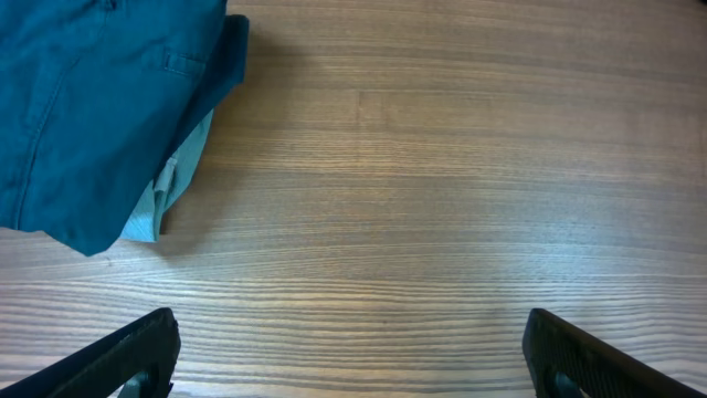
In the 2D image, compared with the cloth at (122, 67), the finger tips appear lower.
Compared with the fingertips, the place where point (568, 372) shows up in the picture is lower.
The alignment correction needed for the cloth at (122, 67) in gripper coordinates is 15.8 centimeters to the left and 4.7 centimeters up.
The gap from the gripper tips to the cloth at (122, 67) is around 24.7 centimeters.
